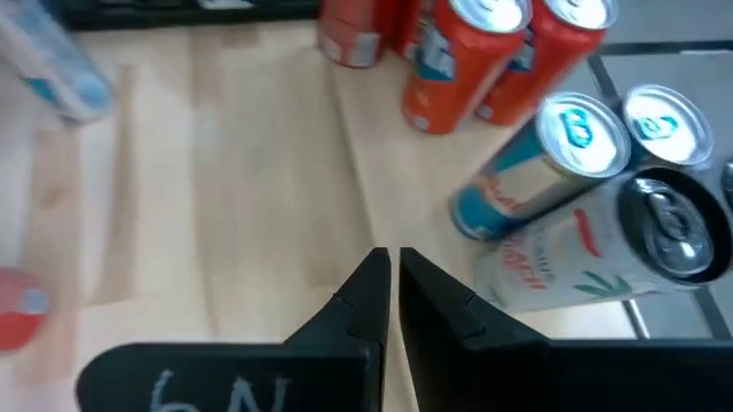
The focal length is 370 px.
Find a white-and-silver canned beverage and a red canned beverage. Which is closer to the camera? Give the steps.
White-and-silver canned beverage: pixel (635, 240), depth ~ 15.7 cm
Red canned beverage: pixel (474, 30), depth ~ 23.2 cm
Compare the depths: 15.7 < 23.2
Closer: white-and-silver canned beverage
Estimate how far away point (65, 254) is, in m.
0.305
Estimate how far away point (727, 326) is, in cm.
126.8
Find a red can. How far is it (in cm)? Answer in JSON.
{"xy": [355, 21], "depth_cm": 29.3}
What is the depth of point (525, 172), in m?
0.210
